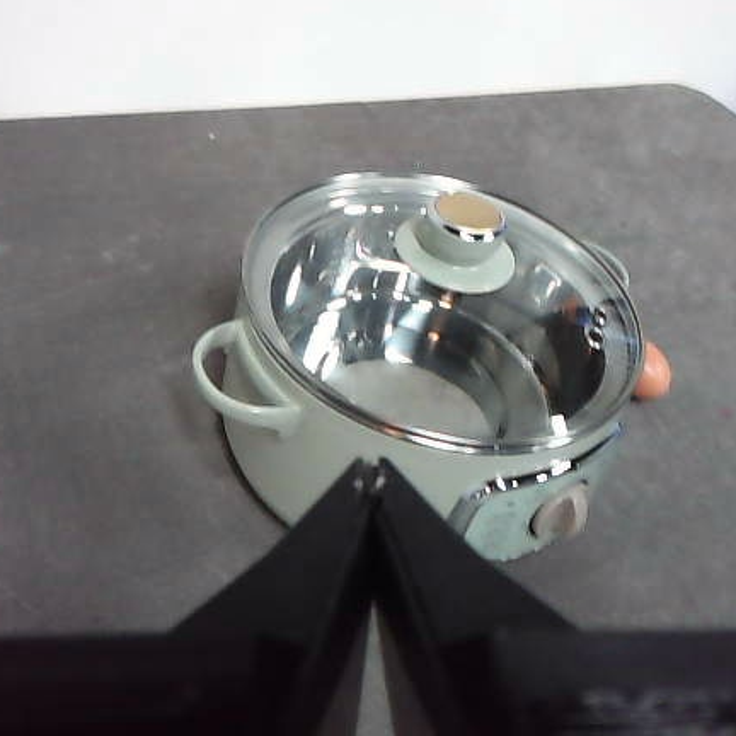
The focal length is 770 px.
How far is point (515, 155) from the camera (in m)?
0.876
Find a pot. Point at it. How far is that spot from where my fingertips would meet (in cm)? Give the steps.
Where the fingertips would meet: at (369, 484), depth ≈ 13.3 cm
Pot: at (426, 368), depth ≈ 56.9 cm
Forward = object depth - fingertip depth = 56.9 - 13.3 = 43.6 cm
Right of the fingertips ≈ 4.2 cm
Down from the fingertips ≈ 0.3 cm
Straight-line distance = √(forward² + right² + down²) = √(43.6² + 4.2² + 0.3²) = 43.8 cm
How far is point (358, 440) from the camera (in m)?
0.371
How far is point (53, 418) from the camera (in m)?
0.505
